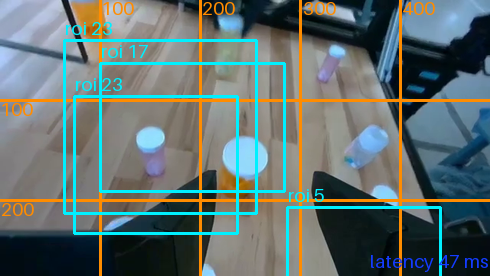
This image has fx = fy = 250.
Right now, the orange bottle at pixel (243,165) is 12.9 centimetres from the gripper tips.
